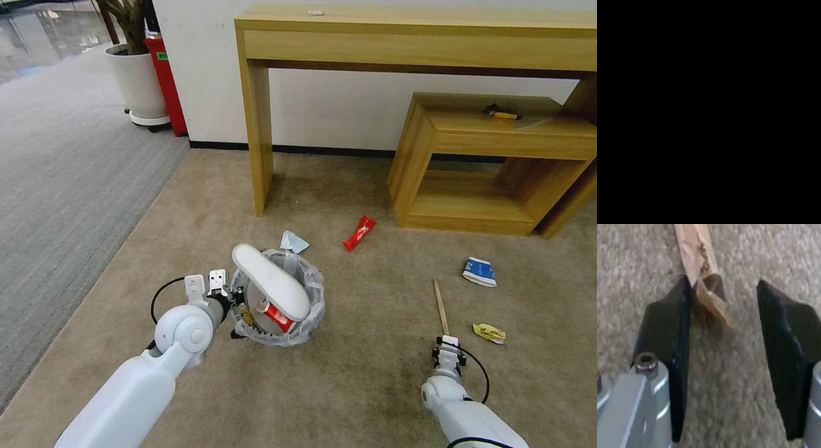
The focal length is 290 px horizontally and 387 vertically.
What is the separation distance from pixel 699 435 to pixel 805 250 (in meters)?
0.108

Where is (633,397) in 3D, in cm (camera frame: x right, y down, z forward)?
(-1.8, 1.1, 7.0)

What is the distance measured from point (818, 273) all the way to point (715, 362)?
0.266 ft

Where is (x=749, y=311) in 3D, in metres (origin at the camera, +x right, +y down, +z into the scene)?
(0.019, -0.009, 0.140)

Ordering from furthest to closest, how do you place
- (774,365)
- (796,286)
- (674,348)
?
(796,286) > (774,365) > (674,348)

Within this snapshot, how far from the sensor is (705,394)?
0.119 m

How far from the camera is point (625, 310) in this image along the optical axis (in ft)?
0.388

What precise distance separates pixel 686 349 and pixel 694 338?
0.020m

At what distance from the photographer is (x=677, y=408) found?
8.9 cm

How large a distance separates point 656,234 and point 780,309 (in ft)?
0.225

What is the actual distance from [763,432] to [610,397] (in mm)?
72

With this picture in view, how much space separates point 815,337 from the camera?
94mm

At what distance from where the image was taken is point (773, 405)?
0.128m

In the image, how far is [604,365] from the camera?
107 mm

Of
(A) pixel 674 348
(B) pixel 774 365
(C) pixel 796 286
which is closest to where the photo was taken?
(A) pixel 674 348

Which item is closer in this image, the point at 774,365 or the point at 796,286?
the point at 774,365

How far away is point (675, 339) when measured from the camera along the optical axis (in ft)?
0.299

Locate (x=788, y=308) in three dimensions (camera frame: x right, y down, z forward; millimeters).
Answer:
(28, -8, 104)

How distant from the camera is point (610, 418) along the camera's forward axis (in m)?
0.065

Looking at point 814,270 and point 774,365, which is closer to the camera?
point 774,365

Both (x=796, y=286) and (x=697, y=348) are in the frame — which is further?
(x=796, y=286)

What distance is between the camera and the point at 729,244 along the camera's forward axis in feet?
0.504
